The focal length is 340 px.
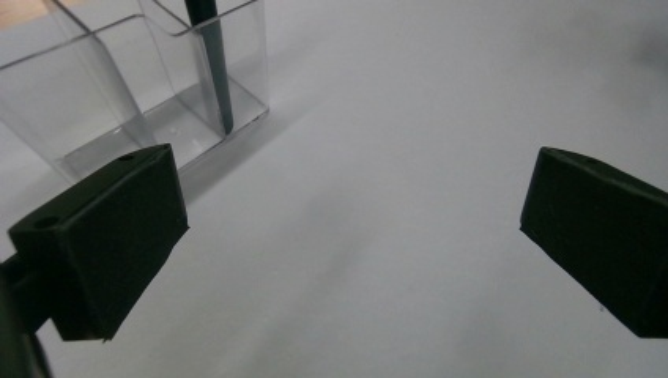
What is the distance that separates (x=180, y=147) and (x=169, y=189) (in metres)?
0.137

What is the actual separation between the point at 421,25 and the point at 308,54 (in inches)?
4.73

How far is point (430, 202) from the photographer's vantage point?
0.223 m

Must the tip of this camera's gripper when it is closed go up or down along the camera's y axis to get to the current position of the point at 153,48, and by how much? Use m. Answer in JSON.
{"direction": "up", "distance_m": 0.057}

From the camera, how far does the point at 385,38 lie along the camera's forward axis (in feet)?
1.016

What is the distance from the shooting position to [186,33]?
155mm

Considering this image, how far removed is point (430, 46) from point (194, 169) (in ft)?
0.758

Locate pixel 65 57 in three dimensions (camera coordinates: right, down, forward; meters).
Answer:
(-0.100, -0.049, 0.126)

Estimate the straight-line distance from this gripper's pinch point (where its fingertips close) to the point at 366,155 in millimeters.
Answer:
133

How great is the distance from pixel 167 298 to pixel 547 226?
0.174m

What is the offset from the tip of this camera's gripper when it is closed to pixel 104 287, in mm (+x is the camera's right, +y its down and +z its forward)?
(-46, 22, -47)

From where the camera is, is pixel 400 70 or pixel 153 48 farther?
pixel 400 70

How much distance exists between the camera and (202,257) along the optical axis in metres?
0.189

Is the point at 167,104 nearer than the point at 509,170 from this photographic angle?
Yes

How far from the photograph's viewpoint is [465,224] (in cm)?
21.7

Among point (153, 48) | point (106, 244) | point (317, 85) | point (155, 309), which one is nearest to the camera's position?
point (106, 244)

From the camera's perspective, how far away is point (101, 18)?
0.934ft

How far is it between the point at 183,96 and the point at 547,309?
232 mm

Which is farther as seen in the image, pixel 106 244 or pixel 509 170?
pixel 509 170

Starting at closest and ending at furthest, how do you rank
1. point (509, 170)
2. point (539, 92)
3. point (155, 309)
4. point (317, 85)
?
point (155, 309), point (509, 170), point (317, 85), point (539, 92)

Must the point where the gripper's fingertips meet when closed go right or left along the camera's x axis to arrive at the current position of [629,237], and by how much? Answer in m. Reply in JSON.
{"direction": "right", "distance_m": 0.051}

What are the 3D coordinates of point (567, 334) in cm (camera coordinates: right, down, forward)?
(12.9, 8.0, 18.7)

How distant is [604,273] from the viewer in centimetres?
6.9

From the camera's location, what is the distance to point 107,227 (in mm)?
62

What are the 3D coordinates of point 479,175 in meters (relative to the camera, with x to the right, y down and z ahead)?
(0.102, -0.010, 0.238)

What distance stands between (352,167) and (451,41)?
0.585ft

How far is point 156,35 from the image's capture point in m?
0.144
